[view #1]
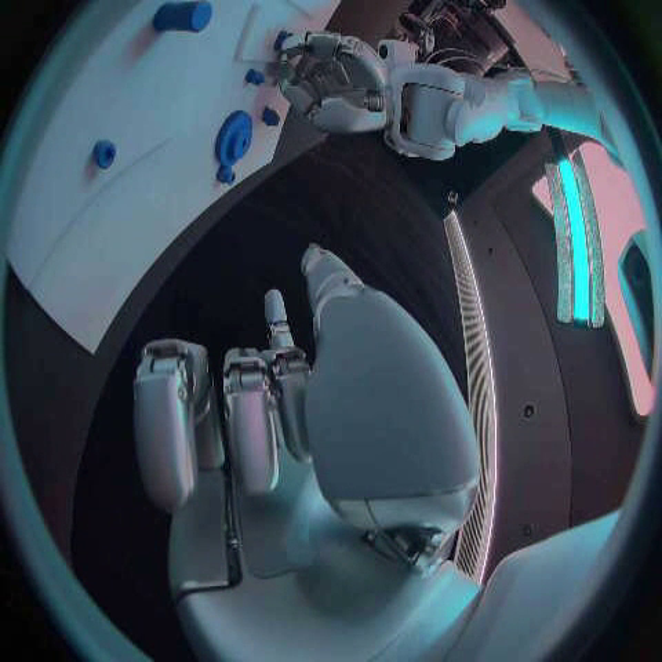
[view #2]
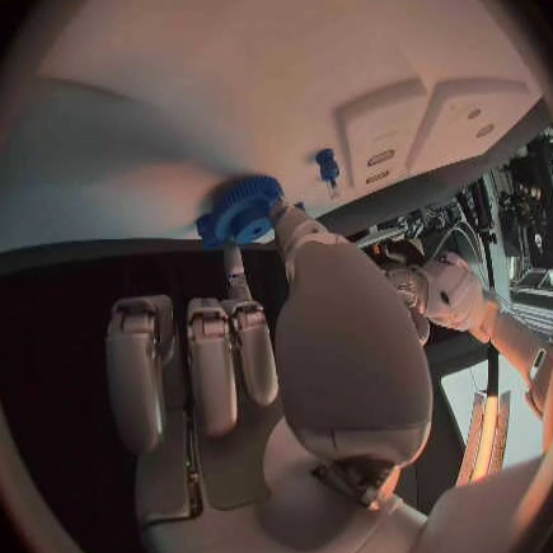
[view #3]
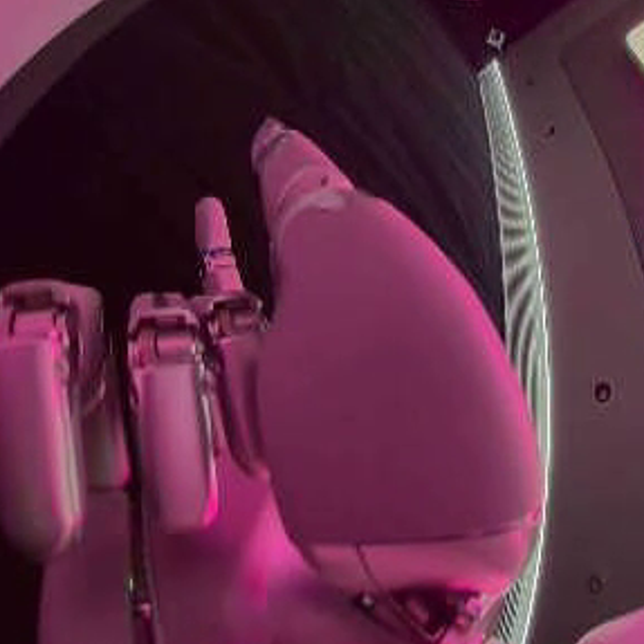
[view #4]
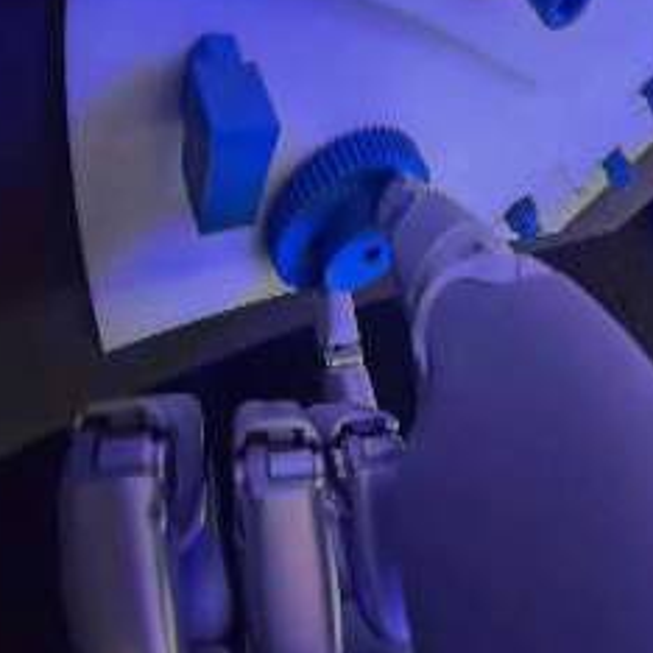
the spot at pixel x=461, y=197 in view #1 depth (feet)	6.2
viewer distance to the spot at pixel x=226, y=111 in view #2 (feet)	0.2
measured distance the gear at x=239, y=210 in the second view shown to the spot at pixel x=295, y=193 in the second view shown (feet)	0.2
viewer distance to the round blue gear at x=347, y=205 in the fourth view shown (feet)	0.4
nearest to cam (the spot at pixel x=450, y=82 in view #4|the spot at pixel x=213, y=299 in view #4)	spot at pixel x=450, y=82 in view #4
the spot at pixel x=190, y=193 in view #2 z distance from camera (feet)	0.3
